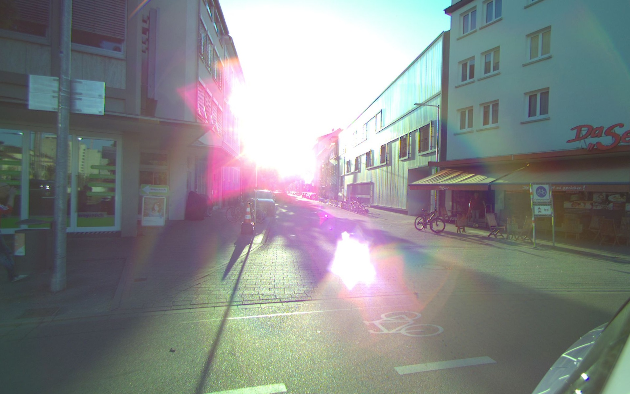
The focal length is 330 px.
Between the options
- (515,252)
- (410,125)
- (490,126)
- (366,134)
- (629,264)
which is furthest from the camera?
(366,134)

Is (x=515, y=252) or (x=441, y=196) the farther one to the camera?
(x=441, y=196)

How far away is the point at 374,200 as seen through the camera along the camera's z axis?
36.0m

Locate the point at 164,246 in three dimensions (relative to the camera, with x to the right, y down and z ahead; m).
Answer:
(-3.78, 1.33, 8.43)

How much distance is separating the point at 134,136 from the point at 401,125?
2313cm

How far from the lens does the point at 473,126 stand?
62.7ft

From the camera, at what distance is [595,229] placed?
1335 centimetres

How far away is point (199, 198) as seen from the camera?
14894mm

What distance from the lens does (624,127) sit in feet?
42.7

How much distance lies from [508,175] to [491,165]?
3.03 m

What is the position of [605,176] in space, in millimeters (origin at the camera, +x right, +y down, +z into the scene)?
(10015, -535, 11085)

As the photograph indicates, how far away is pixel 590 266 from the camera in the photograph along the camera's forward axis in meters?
7.62

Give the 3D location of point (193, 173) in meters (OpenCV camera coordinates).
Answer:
(-5.84, -0.93, 16.19)

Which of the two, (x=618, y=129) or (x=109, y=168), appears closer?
(x=109, y=168)

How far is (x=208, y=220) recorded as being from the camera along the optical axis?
1473cm

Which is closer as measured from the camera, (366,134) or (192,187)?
(192,187)

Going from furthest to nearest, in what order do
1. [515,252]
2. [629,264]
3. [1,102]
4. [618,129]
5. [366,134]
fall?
[366,134] > [618,129] > [515,252] > [629,264] > [1,102]

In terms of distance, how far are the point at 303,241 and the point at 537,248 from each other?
746 cm

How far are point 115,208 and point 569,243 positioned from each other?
14854 mm

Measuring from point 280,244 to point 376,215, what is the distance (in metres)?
16.0

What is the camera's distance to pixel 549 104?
15.9 meters

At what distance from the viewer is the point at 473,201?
17.6m

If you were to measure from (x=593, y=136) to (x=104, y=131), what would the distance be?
60.9ft
